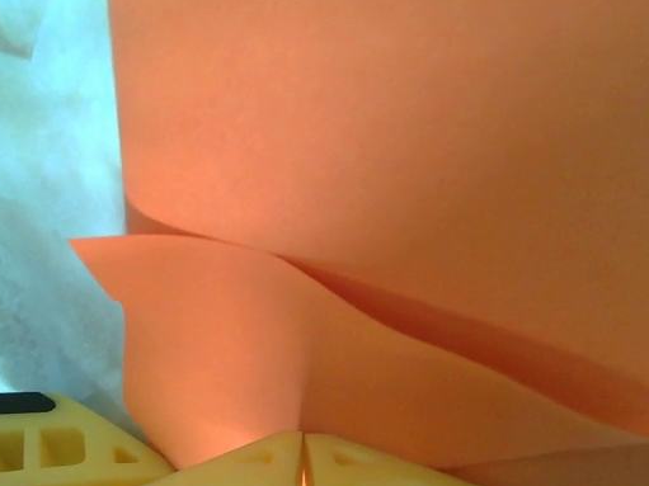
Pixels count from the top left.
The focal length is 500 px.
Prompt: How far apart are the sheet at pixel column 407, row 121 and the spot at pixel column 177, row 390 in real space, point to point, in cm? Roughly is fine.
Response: 8

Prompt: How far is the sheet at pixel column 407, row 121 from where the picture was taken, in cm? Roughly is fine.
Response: 6

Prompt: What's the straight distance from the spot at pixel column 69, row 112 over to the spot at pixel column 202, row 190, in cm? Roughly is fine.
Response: 4

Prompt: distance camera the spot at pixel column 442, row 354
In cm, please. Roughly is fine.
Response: 7

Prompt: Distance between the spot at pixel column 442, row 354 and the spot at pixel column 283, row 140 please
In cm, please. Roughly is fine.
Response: 4

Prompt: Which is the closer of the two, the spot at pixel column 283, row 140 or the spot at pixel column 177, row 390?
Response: spot at pixel column 283, row 140

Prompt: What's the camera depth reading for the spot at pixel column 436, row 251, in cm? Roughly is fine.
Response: 6

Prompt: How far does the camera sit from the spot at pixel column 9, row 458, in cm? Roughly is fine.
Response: 11

